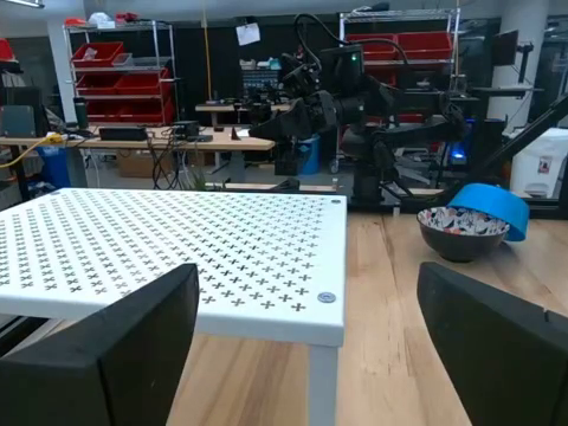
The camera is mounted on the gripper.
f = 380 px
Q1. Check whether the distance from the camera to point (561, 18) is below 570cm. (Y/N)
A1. Y

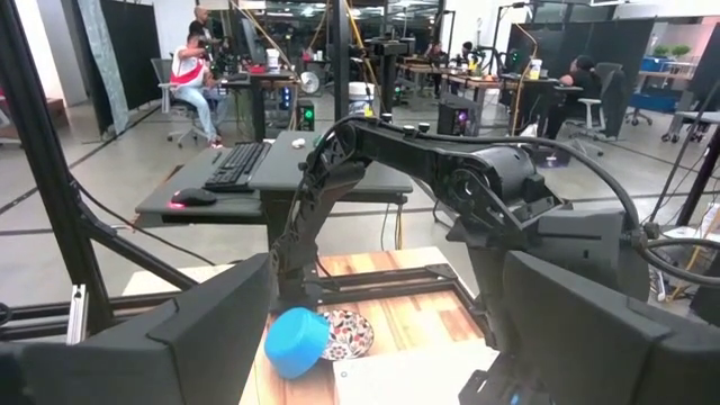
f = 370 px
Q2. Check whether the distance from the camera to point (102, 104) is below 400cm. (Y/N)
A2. N

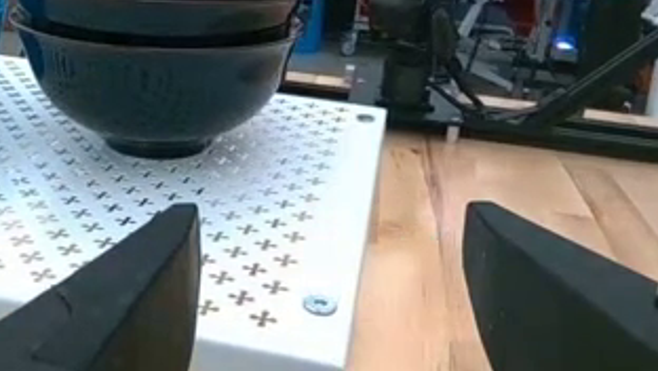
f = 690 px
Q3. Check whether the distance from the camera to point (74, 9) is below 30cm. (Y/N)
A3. Y

